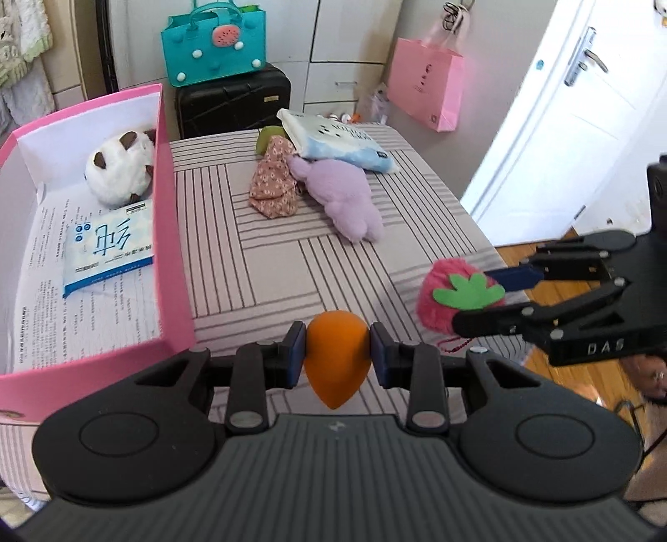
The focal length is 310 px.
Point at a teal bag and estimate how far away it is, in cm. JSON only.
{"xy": [219, 40], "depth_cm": 63.9}
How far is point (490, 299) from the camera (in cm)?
18.4
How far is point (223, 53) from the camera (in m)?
0.693
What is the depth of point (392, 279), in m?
0.293
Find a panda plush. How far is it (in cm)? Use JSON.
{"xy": [119, 170], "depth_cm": 23.8}
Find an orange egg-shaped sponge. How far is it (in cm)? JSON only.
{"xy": [337, 364], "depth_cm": 13.9}
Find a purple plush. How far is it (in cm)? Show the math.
Position in the image: (339, 185)
Edge pixels: (318, 160), (381, 237)
Apparent size = sqrt((381 - 318)^2 + (237 - 160)^2) = 99 px
Physical size ≈ 10.3 cm
Distance = focal length * physical size / apparent size = 310 * 10.3 / 99 = 32.3 cm
